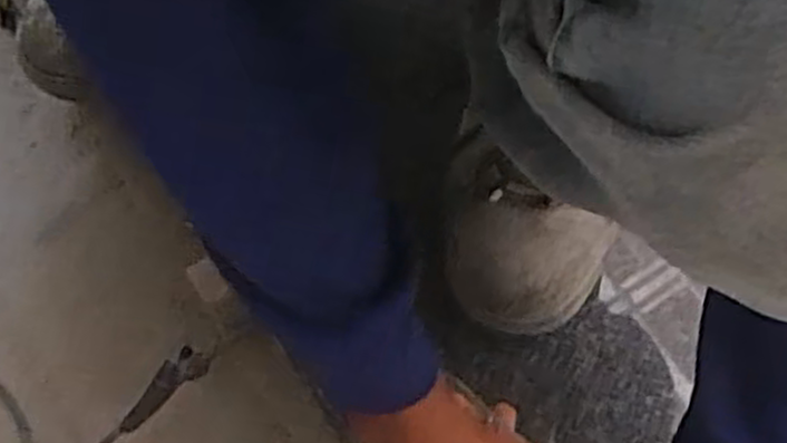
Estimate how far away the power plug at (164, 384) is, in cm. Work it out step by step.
Edges: (118, 429), (208, 355)
Physical span ≈ 9.0 cm
Span in the image = √((208 - 118)² + (429 - 355)²) = 117 px
Focal length ≈ 850 px
Depth = focal length · physical span / span in the image = 850 · 9.0 / 117 = 65.4 cm
